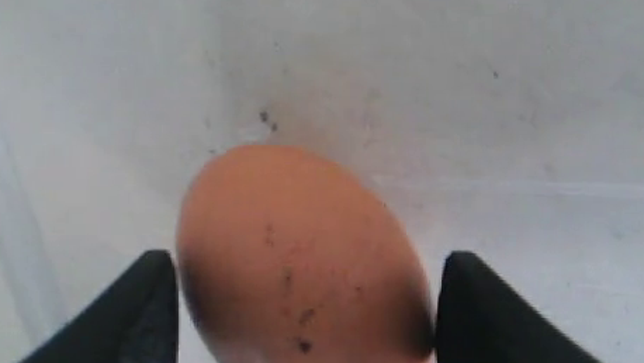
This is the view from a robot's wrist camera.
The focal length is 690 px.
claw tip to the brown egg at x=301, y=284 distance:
0.8 centimetres
